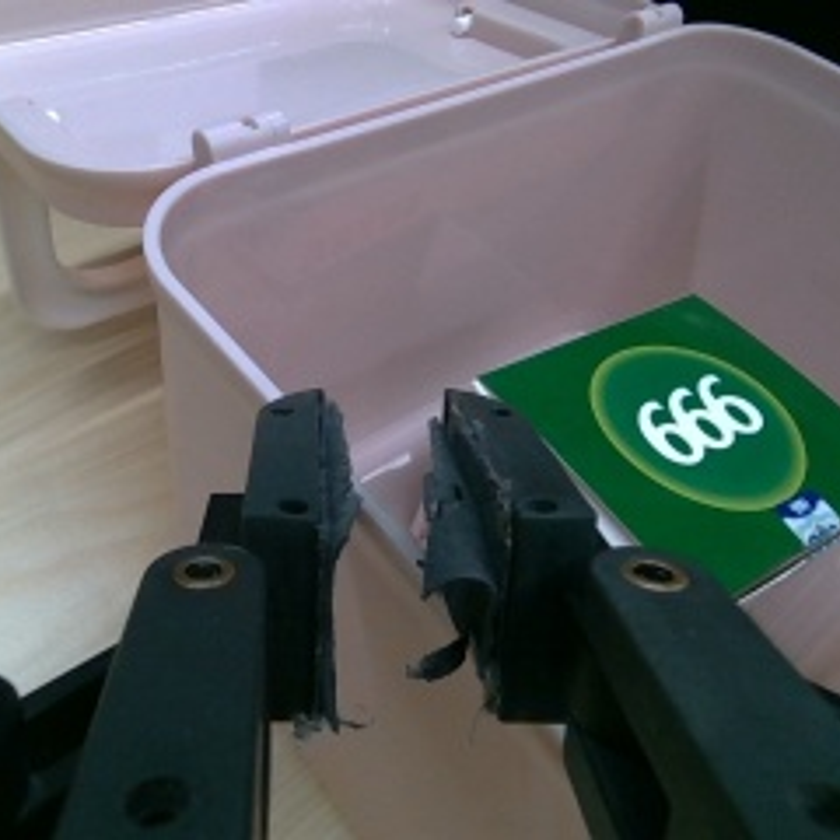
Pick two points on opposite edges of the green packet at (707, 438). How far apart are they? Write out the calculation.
Real size ≈ 7.5 cm
Endpoints: (599, 330), (817, 548)
Size in pixels = √((817 − 599)² + (548 − 330)²) = 308 px
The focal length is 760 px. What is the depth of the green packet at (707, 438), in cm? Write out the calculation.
Depth = focal length × real size ÷ size in pixels = 760 × 7.5 ÷ 308 = 18.5 cm
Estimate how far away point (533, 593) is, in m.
0.078
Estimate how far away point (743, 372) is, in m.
0.203
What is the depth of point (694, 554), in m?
0.162
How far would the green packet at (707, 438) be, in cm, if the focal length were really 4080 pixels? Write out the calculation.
Depth = focal length × real size ÷ size in pixels = 4080 × 7.5 ÷ 308 = 99.4 cm
